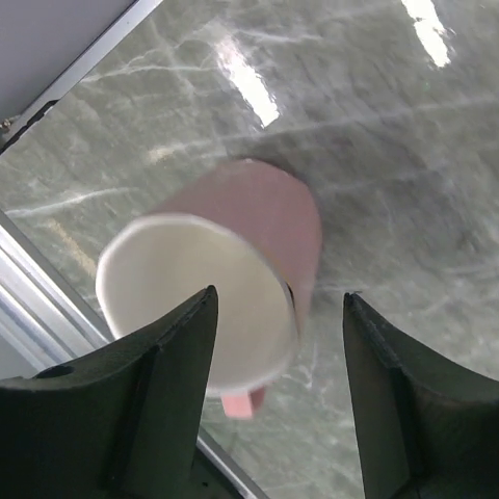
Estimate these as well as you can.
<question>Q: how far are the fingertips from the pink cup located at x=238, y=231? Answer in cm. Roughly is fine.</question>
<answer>Close to 3 cm.</answer>
